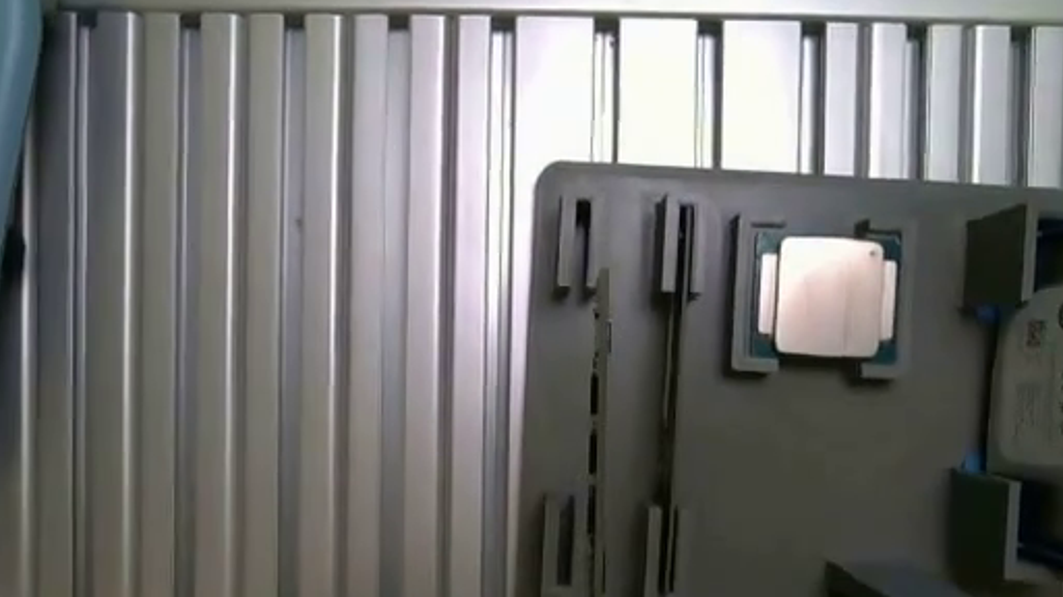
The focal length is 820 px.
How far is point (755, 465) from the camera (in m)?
0.30
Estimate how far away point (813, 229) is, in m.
0.30
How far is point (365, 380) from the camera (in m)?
0.31
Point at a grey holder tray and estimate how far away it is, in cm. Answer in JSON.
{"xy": [805, 463], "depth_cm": 30.5}
